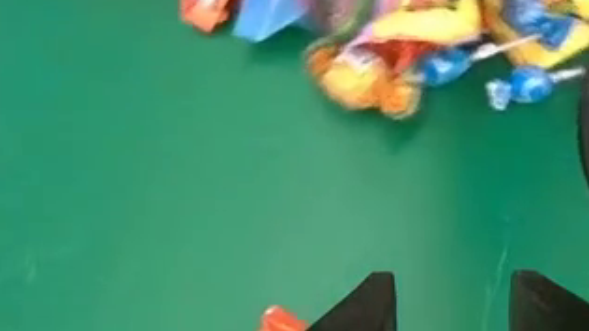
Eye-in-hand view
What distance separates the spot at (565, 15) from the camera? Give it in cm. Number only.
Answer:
32.3
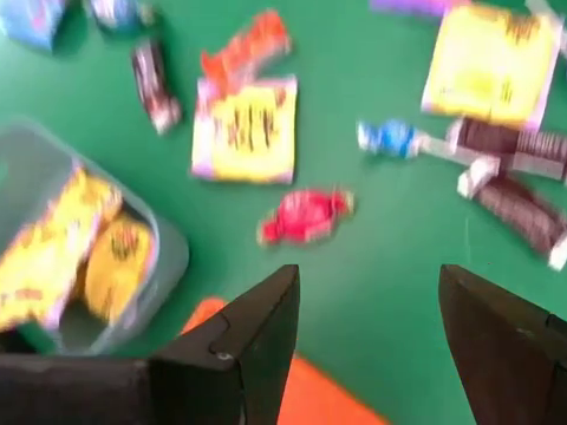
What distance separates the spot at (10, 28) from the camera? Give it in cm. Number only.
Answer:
35.8
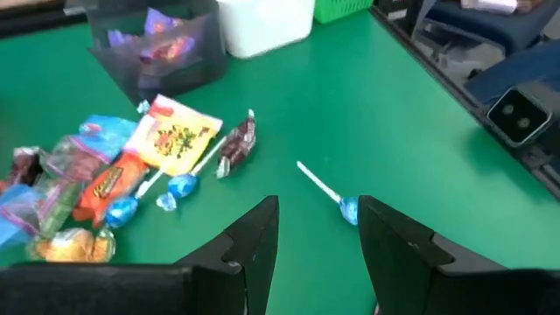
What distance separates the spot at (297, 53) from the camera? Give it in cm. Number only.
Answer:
37.5
